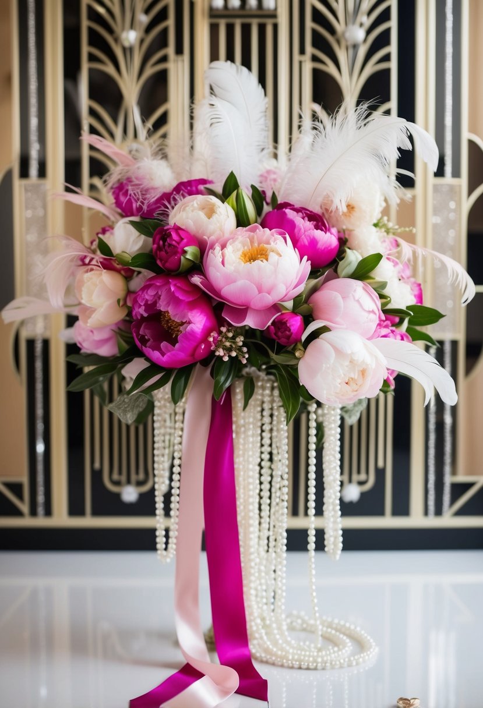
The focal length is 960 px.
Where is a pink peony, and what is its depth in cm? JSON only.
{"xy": [253, 275], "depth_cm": 114.3}
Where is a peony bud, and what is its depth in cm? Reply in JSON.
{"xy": [175, 248], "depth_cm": 116.4}
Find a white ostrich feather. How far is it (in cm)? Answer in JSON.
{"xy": [352, 158], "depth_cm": 122.3}
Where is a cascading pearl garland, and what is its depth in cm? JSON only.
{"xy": [268, 524], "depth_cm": 136.7}
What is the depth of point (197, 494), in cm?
130.0
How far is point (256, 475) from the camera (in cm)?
132.1
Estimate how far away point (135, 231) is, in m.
1.261
